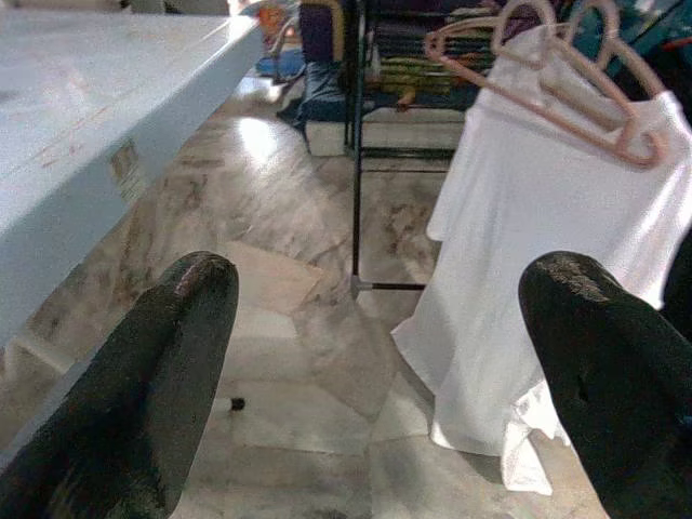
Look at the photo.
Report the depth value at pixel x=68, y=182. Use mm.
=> About 222 mm.
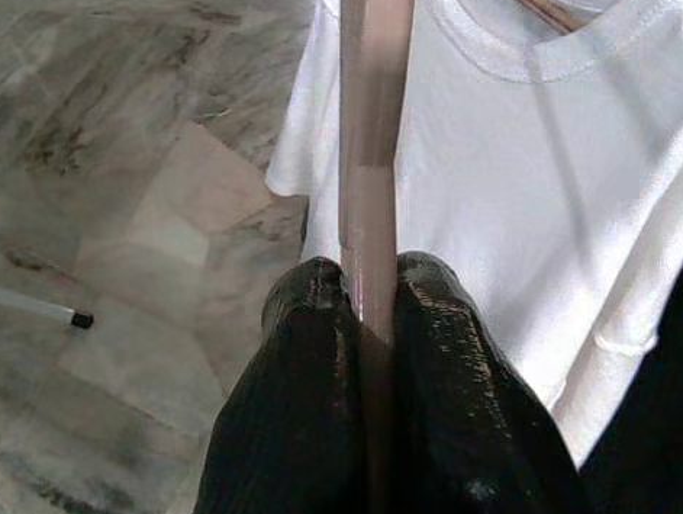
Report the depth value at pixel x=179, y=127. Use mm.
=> About 1350 mm.
